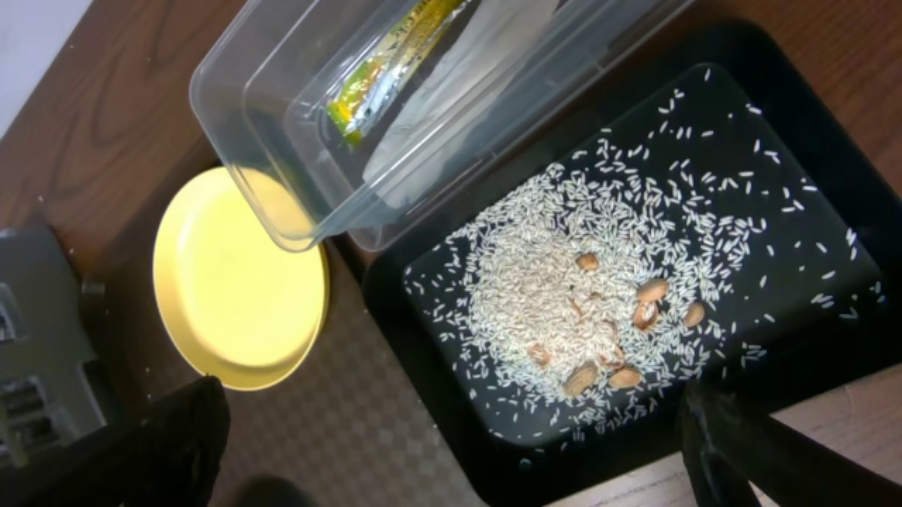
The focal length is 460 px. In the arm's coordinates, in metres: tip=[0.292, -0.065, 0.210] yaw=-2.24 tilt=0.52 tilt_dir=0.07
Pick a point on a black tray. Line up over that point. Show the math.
Black tray: at (828, 352)
Going straight down, the gripper lands at: (567, 289)
Gap right in the picture ~ 0.138 m
Gap up in the picture ~ -0.028 m
Picture right, in the arm's axes = (cos(yaw), sin(yaw)) = (cos(-2.24), sin(-2.24)) = (-0.620, -0.784)
Picture up, in the arm's axes = (-sin(yaw), cos(yaw)) = (0.784, -0.620)
Move = gap right * picture right + gap up * picture up = 0.138 * (-0.620, -0.784) + (-0.028) * (0.784, -0.620) = (-0.108, -0.091) m
Goal = tip + move = (0.292, -0.065) + (-0.108, -0.091) = (0.184, -0.156) m
Length of the move = sqrt((-0.108)**2 + (-0.091)**2) = 0.141 m
Already lined up (within 0.02 m)? 0.141 >= 0.02, so no
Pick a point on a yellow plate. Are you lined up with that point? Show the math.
Yellow plate: at (243, 290)
Going straight down, the gripper lands at: (567, 289)
Gap right in the picture ~ -0.274 m
Gap up in the picture ~ -0.018 m
Picture right, in the arm's axes = (cos(yaw), sin(yaw)) = (cos(-2.24), sin(-2.24)) = (-0.620, -0.784)
Picture up, in the arm's axes = (-sin(yaw), cos(yaw)) = (0.784, -0.620)
Move = gap right * picture right + gap up * picture up = -0.274 * (-0.620, -0.784) + (-0.018) * (0.784, -0.620) = (0.156, 0.226) m
Goal = tip + move = (0.292, -0.065) + (0.156, 0.226) = (0.448, 0.161) m
Length of the move = sqrt(0.156**2 + 0.226**2) = 0.275 m
Lined up (within 0.02 m)? 0.275 >= 0.02, so no
